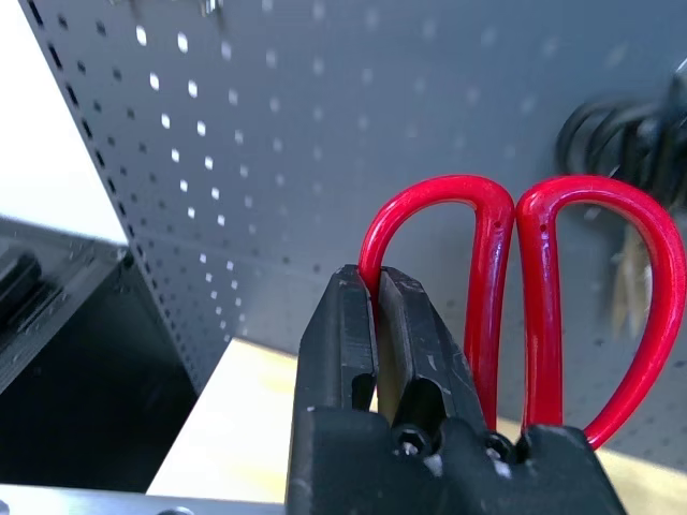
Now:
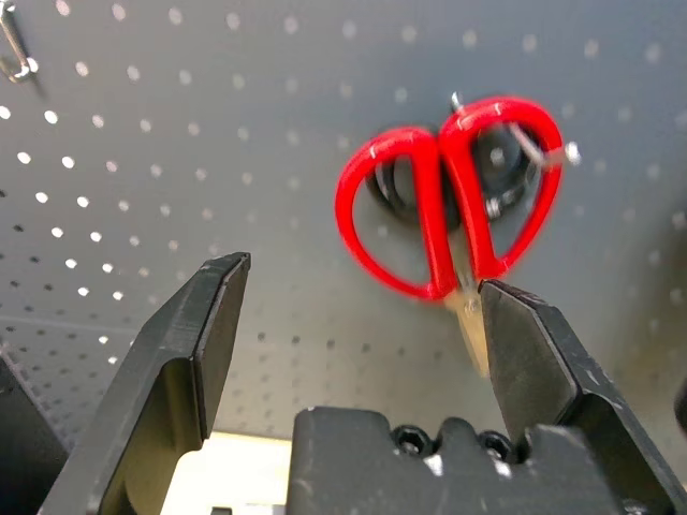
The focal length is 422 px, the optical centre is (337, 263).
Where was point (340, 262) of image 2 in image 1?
hidden
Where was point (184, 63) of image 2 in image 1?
out of view
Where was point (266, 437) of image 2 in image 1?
hidden
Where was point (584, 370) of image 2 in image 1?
on the gripper
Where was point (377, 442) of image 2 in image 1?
on the gripper
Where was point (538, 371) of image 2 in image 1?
on the gripper
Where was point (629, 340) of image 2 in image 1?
out of view
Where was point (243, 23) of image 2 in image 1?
out of view
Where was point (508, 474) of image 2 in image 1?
on the gripper
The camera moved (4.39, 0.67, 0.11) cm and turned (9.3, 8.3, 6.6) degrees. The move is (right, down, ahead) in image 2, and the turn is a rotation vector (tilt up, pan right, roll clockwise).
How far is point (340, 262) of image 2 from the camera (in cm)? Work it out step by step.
In image 1: hidden, so can't triangulate
Depth ≈ 23.4 cm
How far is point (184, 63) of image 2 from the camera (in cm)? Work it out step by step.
In image 1: out of view, so can't triangulate
Depth ≈ 17.6 cm
